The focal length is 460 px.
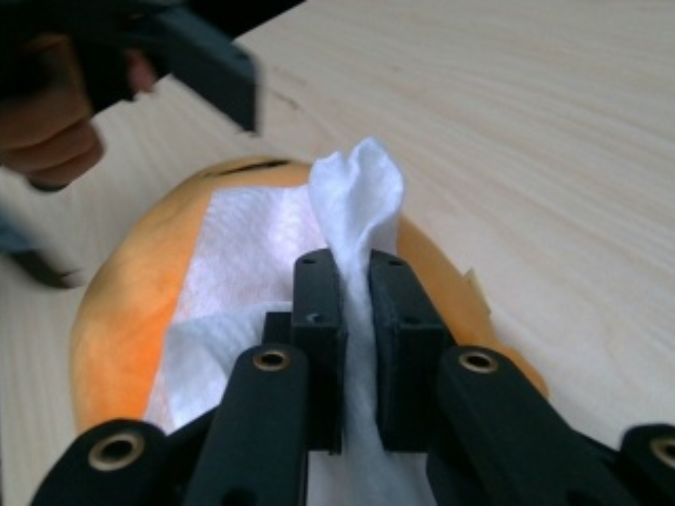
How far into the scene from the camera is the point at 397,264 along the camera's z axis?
0.100 metres

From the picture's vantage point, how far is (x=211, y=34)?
132 millimetres

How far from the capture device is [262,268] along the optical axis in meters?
0.113

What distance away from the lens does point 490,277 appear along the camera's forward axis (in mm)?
218

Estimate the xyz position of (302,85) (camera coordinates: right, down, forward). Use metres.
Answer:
(-0.030, -0.143, 0.390)

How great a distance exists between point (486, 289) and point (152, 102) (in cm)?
38.2

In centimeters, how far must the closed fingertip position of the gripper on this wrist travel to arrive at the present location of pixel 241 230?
3.3

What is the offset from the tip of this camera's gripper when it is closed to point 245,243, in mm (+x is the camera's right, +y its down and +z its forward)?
(-25, -9, 9)

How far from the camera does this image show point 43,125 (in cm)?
16.7

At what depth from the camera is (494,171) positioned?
0.867 ft

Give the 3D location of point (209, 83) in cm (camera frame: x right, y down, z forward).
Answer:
(-3.9, -5.2, 13.8)

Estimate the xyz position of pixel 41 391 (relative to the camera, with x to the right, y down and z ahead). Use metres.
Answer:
(-0.157, 0.073, 0.230)

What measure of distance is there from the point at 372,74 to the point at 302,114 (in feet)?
0.224

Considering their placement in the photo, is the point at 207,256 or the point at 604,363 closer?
the point at 207,256

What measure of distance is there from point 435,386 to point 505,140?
240mm

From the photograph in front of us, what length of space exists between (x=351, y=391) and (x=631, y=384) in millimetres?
138

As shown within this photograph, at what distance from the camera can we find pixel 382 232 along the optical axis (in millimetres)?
119

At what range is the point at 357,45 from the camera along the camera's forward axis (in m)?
0.415

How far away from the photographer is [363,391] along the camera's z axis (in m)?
0.084

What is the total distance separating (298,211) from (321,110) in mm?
239

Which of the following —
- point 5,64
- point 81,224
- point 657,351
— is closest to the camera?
point 5,64

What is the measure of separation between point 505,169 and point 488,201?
0.026 meters

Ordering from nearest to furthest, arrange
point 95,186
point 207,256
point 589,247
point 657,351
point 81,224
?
1. point 207,256
2. point 657,351
3. point 589,247
4. point 81,224
5. point 95,186

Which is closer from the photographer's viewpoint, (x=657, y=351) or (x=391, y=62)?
(x=657, y=351)

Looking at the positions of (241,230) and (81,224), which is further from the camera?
(81,224)

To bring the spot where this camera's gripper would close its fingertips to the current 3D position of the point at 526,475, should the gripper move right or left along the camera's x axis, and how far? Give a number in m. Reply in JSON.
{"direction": "right", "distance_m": 0.019}

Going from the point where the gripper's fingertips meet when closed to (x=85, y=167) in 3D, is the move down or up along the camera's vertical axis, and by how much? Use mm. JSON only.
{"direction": "up", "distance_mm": 45}
